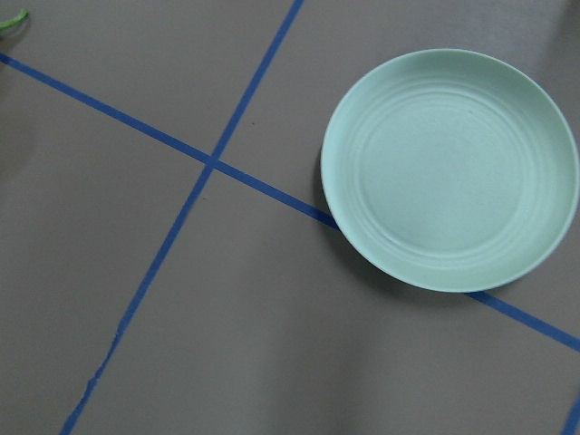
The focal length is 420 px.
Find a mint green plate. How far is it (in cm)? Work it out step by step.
Pixel: (449, 156)
Opposite edges: (449, 49), (449, 291)
Apparent size = 291 - 49 = 242 px
Real size ≈ 23.2 cm
Distance from the camera = focal length × real size / apparent size = 420 × 23.2 / 242 = 40.3 cm
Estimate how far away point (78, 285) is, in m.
0.449
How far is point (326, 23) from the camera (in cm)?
45.5
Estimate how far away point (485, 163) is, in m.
0.404
